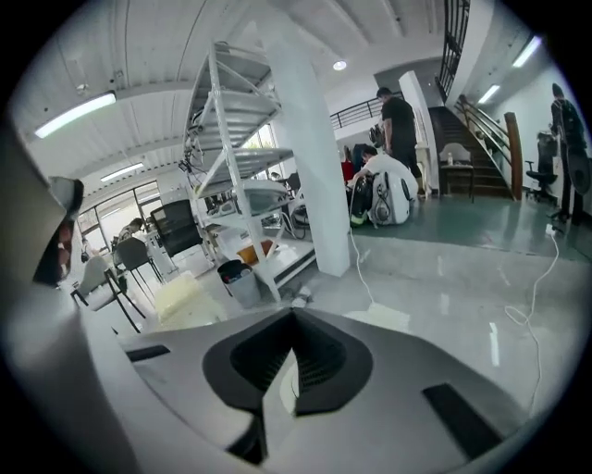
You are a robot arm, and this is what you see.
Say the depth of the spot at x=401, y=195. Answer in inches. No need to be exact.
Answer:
32 in
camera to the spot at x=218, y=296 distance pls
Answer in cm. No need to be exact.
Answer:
105 cm
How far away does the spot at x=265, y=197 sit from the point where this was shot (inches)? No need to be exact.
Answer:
32 in
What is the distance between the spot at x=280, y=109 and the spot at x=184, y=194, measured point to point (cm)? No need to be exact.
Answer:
449 cm
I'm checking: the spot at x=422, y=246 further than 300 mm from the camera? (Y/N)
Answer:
Y
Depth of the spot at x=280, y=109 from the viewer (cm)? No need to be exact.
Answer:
75 cm
